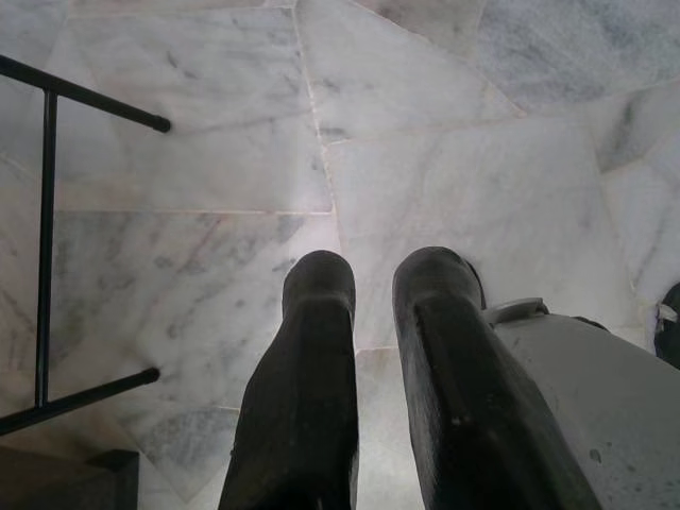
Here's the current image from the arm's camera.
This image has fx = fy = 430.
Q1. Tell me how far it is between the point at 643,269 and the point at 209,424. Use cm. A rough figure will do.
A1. About 66 cm.

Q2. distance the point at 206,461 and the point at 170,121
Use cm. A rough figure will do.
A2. About 53 cm.

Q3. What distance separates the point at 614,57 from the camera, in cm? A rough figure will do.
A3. About 57 cm.

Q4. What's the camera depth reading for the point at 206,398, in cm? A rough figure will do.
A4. About 66 cm.

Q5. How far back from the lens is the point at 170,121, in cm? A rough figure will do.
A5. About 65 cm.

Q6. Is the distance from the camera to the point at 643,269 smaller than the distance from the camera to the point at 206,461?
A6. Yep.

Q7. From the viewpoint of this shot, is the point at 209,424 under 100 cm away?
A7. Yep.

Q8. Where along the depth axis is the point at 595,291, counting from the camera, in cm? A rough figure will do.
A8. About 58 cm.

